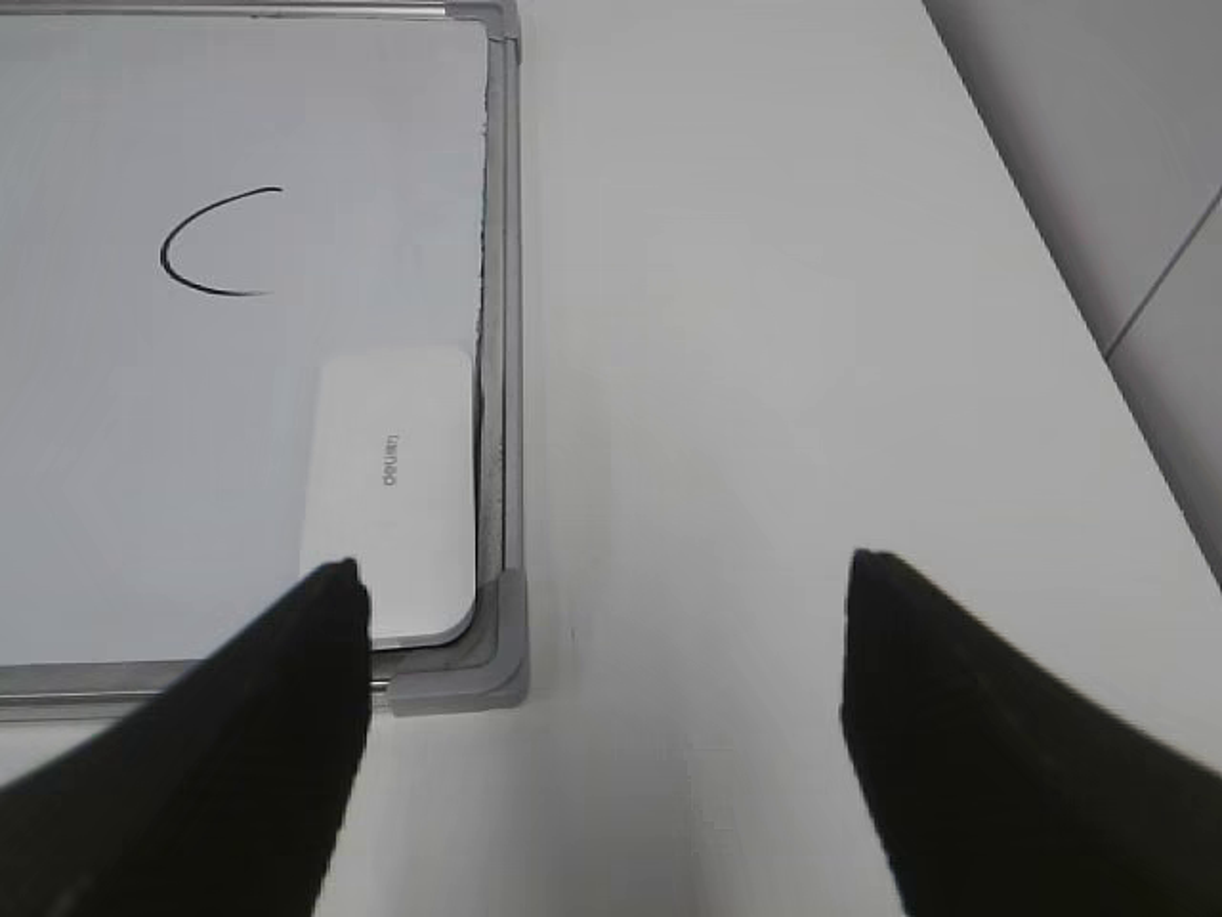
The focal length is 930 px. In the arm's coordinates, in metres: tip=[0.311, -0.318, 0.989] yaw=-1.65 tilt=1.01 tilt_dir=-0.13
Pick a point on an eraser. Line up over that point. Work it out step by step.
Eraser: at (390, 486)
Where the gripper would land: (548, 876)
Offset right in the picture: about -0.064 m
Offset up in the picture: about 0.134 m
Picture right, in the arm's axes = (cos(yaw), sin(yaw)) = (cos(-1.65), sin(-1.65)) = (-0.079, -0.997)
Picture up, in the arm's axes = (-sin(yaw), cos(yaw)) = (0.997, -0.079)
Move = offset right * picture right + offset up * picture up = -0.064 * (-0.079, -0.997) + 0.134 * (0.997, -0.079) = (0.139, 0.053) m
Goal = tip + move = (0.311, -0.318) + (0.139, 0.053) = (0.450, -0.265) m
Distance to move = sqrt(0.139^2 + 0.053^2) = 0.149 m
Lined up already (within 0.02 m)? 0.149 >= 0.02, so no
